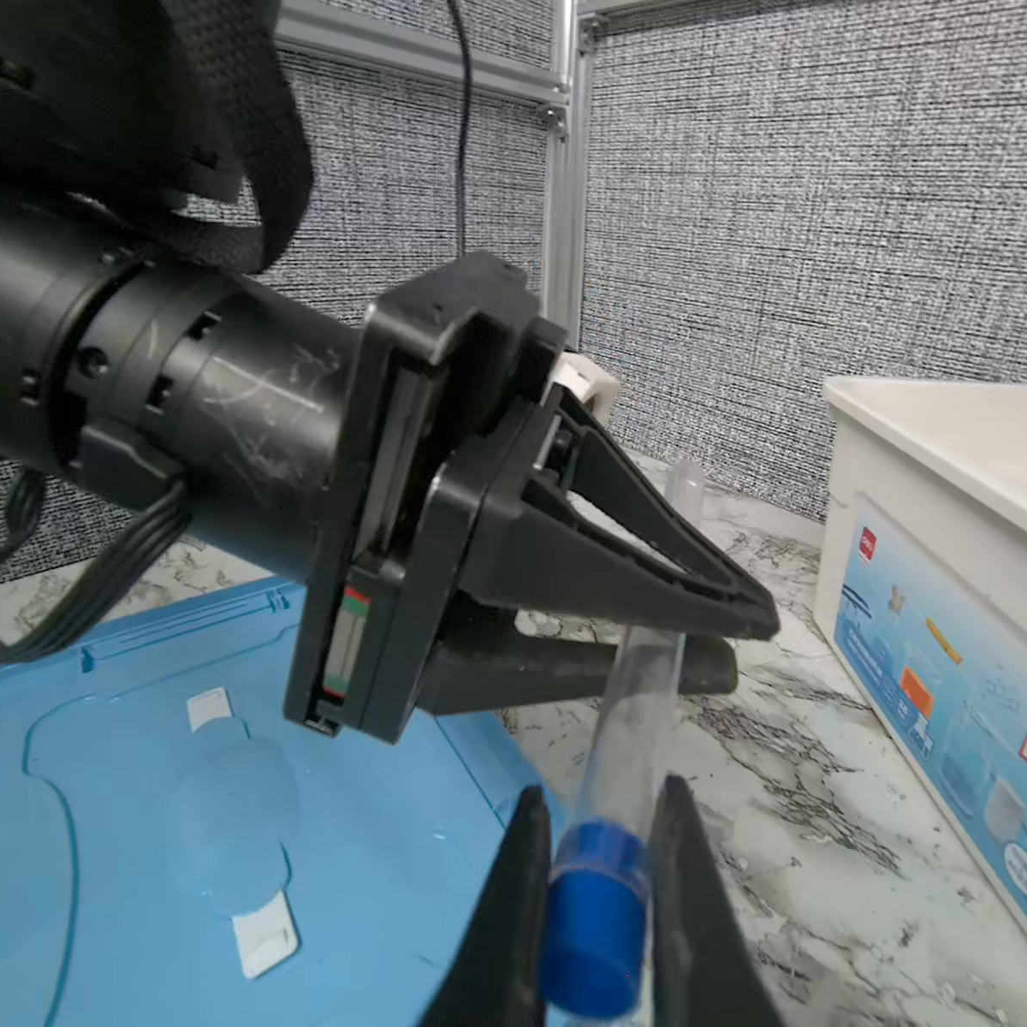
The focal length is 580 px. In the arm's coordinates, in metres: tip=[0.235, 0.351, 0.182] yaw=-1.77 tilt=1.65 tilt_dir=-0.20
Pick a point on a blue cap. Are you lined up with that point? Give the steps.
Blue cap: pixel (596, 911)
Going straight down, the gripper lands at: (581, 821)
Offset right in the picture ≈ 0.002 m
Offset up in the picture ≈ -0.019 m
Picture right, in the arm's axes = (cos(yaw), sin(yaw)) = (cos(-1.77), sin(-1.77)) = (-0.198, -0.980)
Picture up, in the arm's axes = (-sin(yaw), cos(yaw)) = (0.980, -0.198)
Move = offset right × picture right + offset up × picture up = 0.002 × (-0.198, -0.980) + (-0.019) × (0.980, -0.198) = (-0.019, 0.002) m
Goal = tip + move = (0.235, 0.351) + (-0.019, 0.002) = (0.216, 0.353) m
Distance to move = √((-0.019)² + 0.002²) = 0.019 m
Lined up (within 0.02 m)? 0.019 < 0.02, so yes
